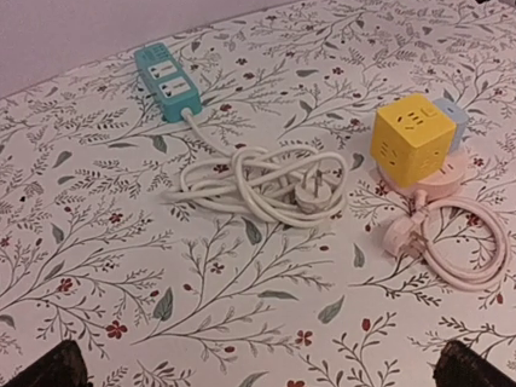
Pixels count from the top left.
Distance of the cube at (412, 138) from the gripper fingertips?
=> ~301 millimeters
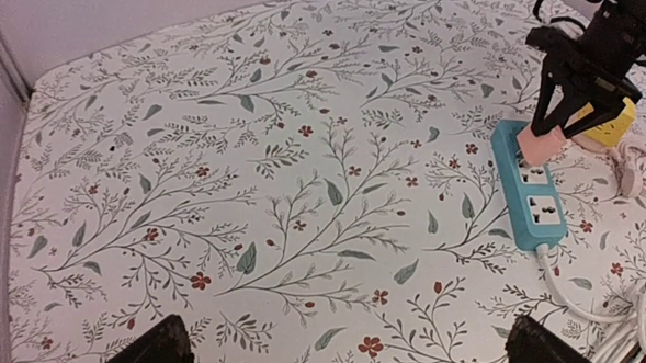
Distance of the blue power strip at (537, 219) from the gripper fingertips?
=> ~310 millimeters
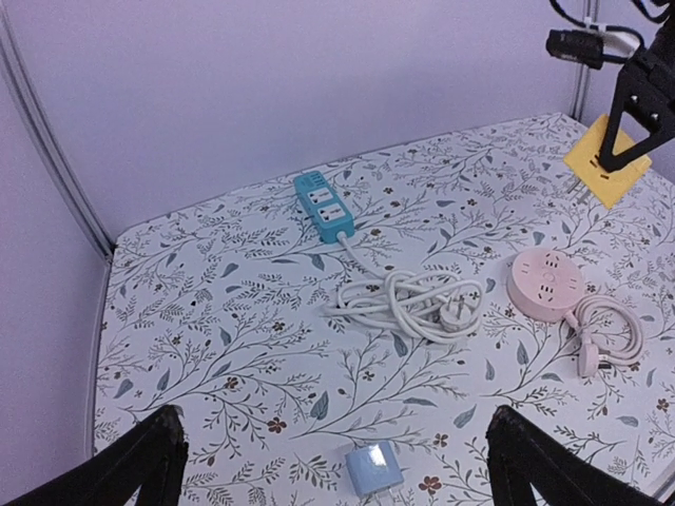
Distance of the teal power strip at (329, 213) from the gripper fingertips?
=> ~446 millimeters
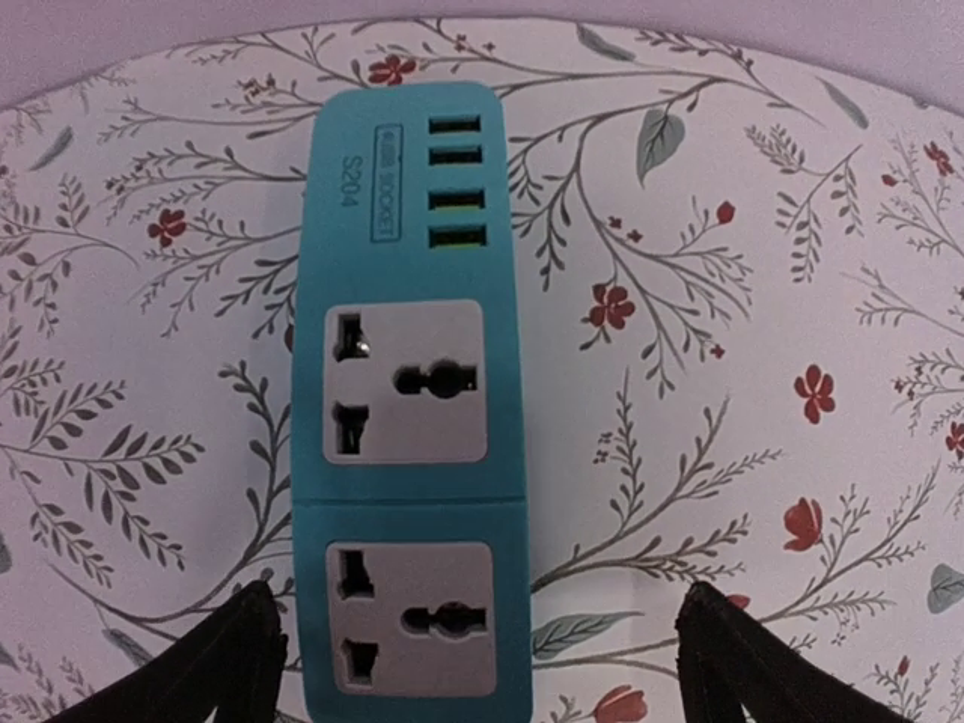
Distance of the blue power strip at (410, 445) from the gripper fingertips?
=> ~38 millimeters
